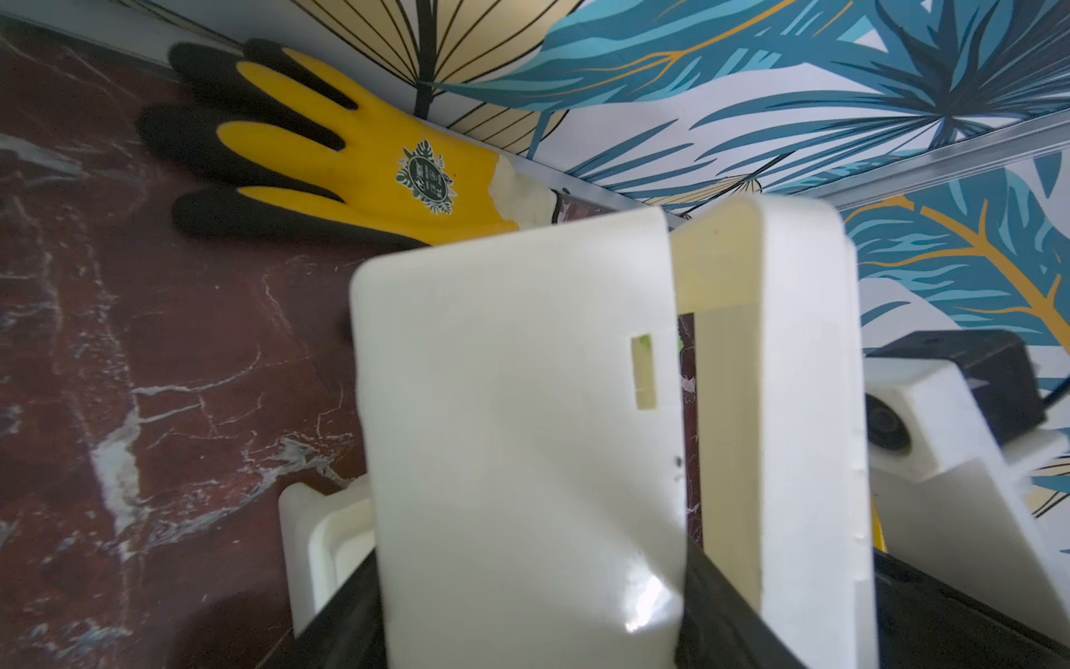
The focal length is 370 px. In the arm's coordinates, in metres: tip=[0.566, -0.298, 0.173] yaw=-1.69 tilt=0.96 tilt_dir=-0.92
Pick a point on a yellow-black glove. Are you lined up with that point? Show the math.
Yellow-black glove: pixel (340, 168)
Where the gripper would land if lowered straight down: (533, 545)
Gap right in the image: about -0.012 m
Gap up in the image: about 0.145 m
Image right, in the arm's axes = (cos(yaw), sin(yaw)) = (cos(-1.69), sin(-1.69)) = (-0.119, -0.993)
Image up, in the arm's axes = (-sin(yaw), cos(yaw)) = (0.993, -0.119)
Move = gap right * image right + gap up * image up = -0.012 * (-0.119, -0.993) + 0.145 * (0.993, -0.119) = (0.145, -0.005) m
New position = tip + move = (0.566, -0.298) + (0.145, -0.005) = (0.711, -0.303) m
Distance to move = sqrt(0.145^2 + (-0.005)^2) = 0.145 m
Lined up (within 0.02 m)? 0.145 >= 0.02, so no
